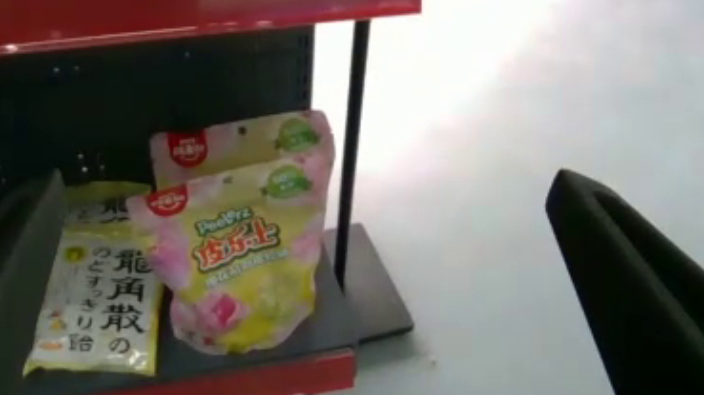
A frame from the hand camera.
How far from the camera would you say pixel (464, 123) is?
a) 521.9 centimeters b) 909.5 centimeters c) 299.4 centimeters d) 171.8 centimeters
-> d
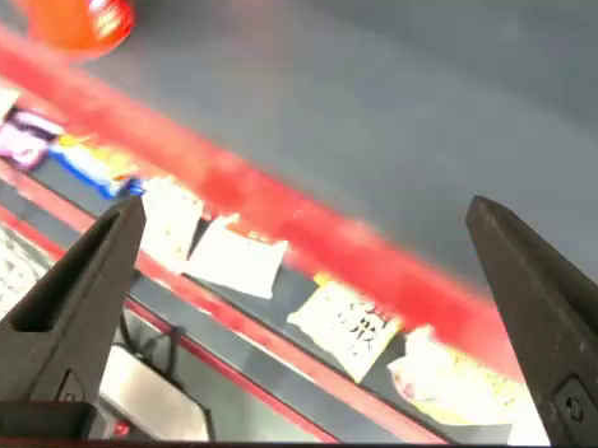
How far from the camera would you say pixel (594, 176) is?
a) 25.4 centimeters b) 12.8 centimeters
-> a
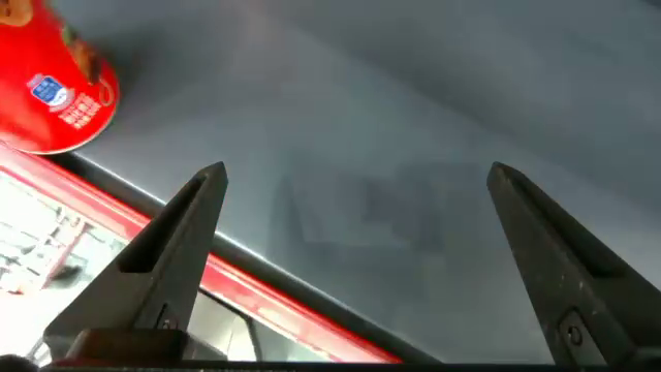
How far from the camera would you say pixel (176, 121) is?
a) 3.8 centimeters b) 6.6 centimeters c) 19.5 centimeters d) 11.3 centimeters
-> c
